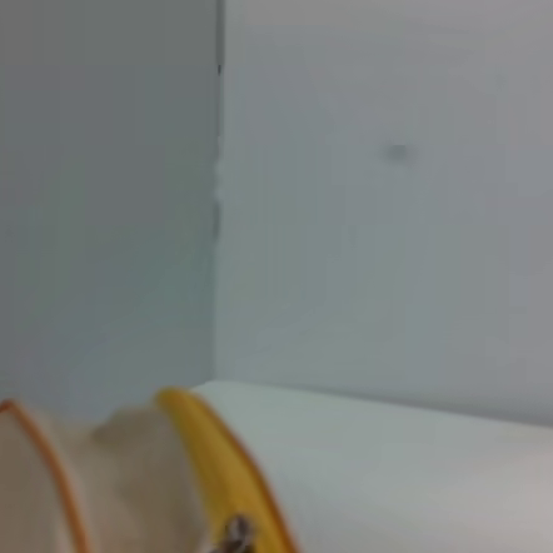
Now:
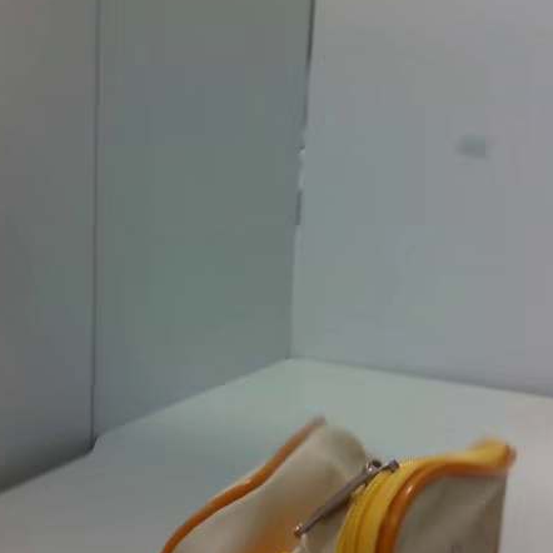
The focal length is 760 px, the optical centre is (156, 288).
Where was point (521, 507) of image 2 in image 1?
out of view
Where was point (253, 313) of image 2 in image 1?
[167, 335]
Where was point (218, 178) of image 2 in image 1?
[120, 185]
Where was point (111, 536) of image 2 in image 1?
out of view
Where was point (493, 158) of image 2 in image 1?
[417, 163]
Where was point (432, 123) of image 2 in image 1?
[353, 127]
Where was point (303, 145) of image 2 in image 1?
[219, 153]
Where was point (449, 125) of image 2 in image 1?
[371, 129]
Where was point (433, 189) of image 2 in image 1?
[356, 198]
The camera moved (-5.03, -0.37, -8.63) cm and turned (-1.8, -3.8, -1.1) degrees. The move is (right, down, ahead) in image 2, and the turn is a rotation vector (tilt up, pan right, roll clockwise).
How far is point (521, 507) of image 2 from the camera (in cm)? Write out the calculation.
In image 1: out of view, so can't triangulate
Depth ≈ 55.9 cm
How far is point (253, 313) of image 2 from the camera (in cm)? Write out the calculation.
In image 1: (167, 335)
Lens distortion: small
Without the rotation = (167, 335) rotated by (1.8, 3.8, 1.1) degrees = (217, 312)
Disparity in x = 217 - 253 = -36 px
Pixels from centre = 217 - 156 = 61 px
Depth = (focal length · move right - pixels from centre · move ahead) / disparity = (760 · (-5.03) - 61 · (-8.63)) / (-36) = (-3822.8 - (-526.43)) / (-36) = -3296.37 / (-36) = 91.6 cm
